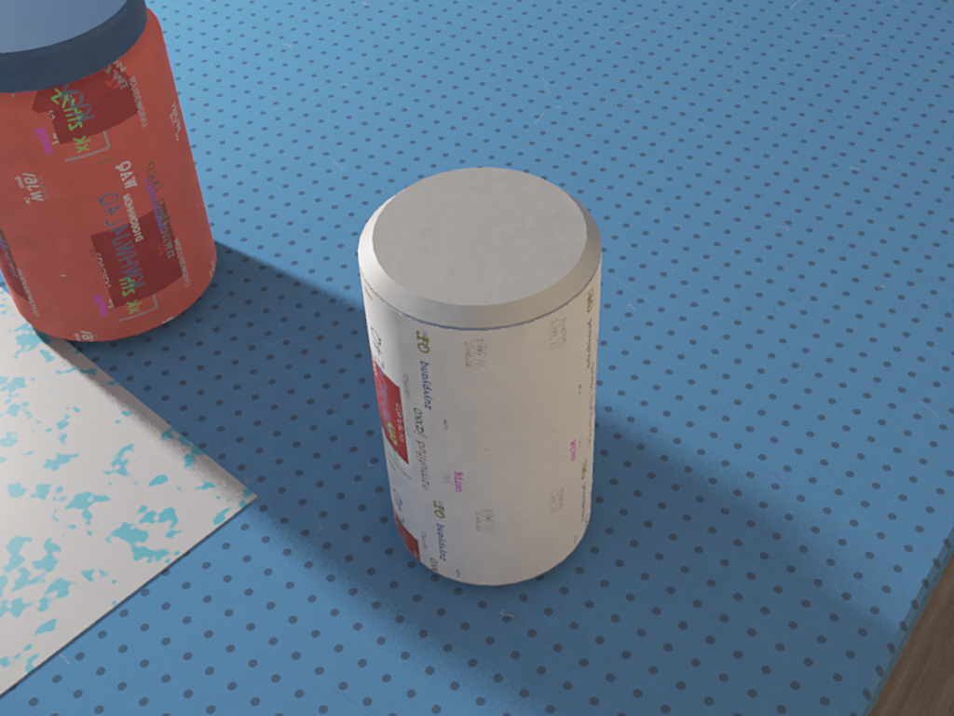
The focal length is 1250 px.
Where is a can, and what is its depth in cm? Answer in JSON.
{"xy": [485, 368], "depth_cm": 32.6}
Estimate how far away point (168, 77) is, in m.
0.444
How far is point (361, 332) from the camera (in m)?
0.487
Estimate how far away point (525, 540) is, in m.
0.382
